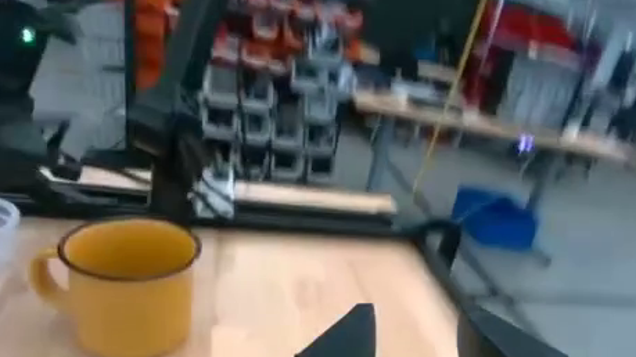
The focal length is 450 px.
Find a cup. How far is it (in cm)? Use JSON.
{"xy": [126, 256], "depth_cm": 41.9}
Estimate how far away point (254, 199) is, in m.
0.713
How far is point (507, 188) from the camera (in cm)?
380.3
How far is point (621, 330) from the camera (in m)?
2.300
